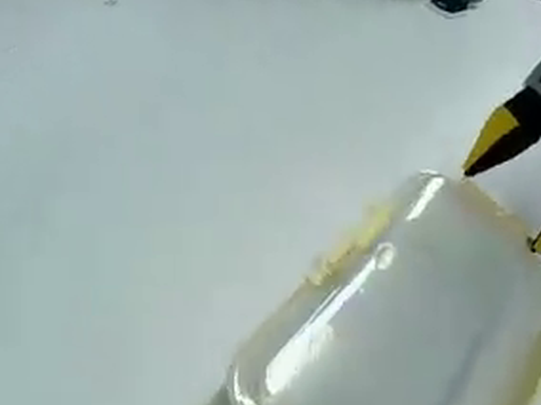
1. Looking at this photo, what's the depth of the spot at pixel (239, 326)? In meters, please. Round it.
about 0.22 m
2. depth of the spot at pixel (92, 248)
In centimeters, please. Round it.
about 23 cm
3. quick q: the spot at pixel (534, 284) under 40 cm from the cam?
yes
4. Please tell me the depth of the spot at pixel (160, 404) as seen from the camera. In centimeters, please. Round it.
about 18 cm
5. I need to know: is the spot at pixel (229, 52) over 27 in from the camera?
no
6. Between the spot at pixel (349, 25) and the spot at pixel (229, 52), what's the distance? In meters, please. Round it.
about 0.18 m
